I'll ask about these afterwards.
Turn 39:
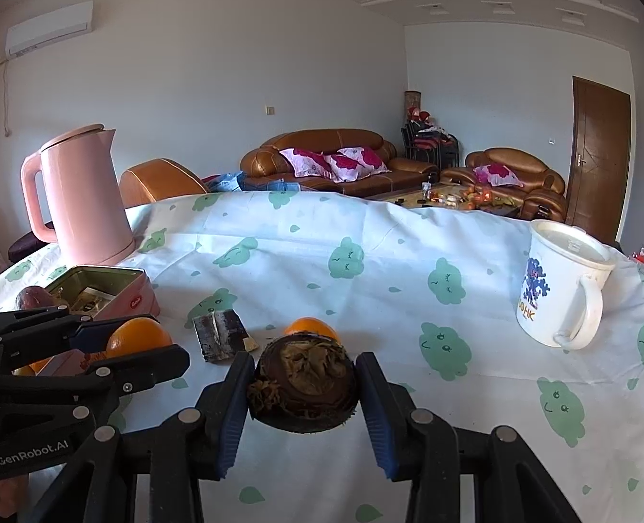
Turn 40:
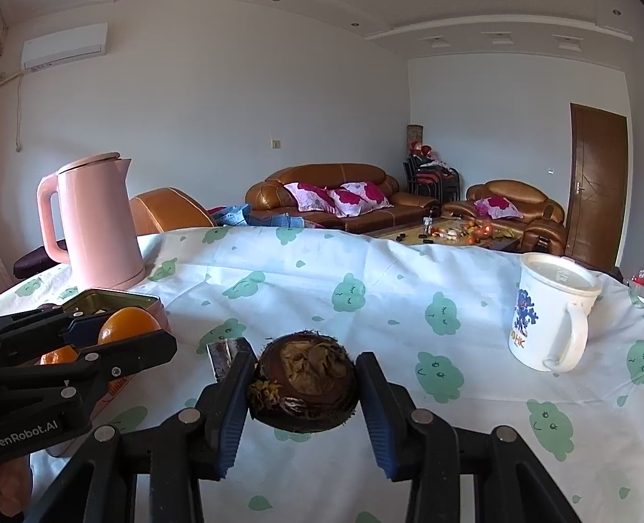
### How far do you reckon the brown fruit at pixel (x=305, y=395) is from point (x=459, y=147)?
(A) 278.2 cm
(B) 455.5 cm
B

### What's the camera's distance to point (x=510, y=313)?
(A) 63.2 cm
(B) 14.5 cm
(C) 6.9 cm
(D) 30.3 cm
D

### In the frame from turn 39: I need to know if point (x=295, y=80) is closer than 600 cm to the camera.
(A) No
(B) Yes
B

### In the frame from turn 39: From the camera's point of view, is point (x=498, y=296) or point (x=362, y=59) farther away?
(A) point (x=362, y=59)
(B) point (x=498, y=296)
A

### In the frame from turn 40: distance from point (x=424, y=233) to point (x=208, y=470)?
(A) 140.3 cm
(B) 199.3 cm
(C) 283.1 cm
B

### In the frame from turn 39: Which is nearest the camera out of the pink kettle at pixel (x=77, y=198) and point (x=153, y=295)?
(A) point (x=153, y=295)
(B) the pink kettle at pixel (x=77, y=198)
A

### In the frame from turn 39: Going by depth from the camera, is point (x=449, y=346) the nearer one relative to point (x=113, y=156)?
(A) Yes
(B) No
A

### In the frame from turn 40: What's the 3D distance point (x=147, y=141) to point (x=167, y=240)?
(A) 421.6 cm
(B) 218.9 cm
B

